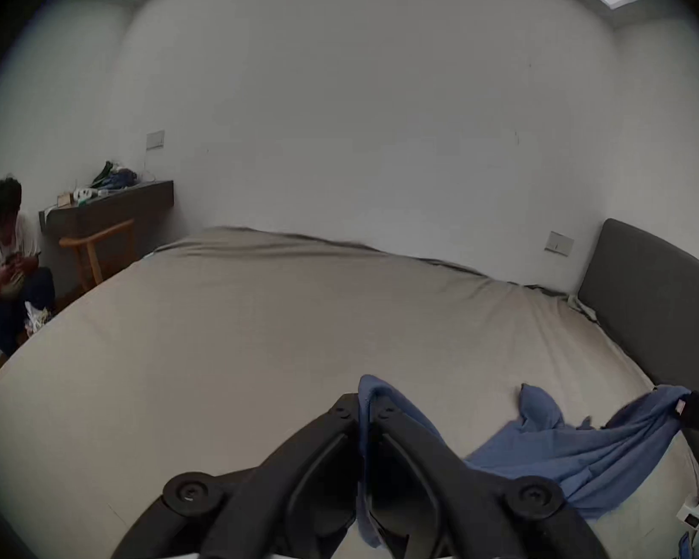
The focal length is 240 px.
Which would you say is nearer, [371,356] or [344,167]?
[371,356]

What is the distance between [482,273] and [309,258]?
782mm

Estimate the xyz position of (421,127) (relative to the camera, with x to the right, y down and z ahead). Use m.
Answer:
(0.273, -0.611, 0.818)

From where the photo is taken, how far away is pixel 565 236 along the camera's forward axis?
0.862 meters

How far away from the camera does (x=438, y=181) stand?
89.8 centimetres

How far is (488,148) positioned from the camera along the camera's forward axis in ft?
2.618

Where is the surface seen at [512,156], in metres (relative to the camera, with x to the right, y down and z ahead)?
(0.675, -0.537, 0.785)

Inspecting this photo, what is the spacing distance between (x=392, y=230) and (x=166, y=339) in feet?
2.946

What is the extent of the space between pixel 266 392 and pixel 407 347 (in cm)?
30.3

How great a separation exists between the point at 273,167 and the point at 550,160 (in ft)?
4.067

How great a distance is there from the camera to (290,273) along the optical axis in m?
0.742

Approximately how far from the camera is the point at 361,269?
2.782 feet

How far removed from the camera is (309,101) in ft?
2.728

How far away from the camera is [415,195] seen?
94.0 cm

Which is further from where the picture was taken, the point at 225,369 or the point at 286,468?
the point at 225,369

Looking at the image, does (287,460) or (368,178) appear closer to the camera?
(287,460)

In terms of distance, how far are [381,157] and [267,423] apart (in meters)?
0.955

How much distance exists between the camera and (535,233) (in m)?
0.896

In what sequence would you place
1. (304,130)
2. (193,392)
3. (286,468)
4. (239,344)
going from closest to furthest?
(286,468) → (193,392) → (239,344) → (304,130)

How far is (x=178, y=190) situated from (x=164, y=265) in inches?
26.08

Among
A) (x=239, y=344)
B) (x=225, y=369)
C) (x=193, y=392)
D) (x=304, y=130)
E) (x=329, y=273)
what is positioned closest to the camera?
(x=193, y=392)

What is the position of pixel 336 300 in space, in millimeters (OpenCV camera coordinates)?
(-34, 55, 634)

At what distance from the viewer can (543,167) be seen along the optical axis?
0.766m
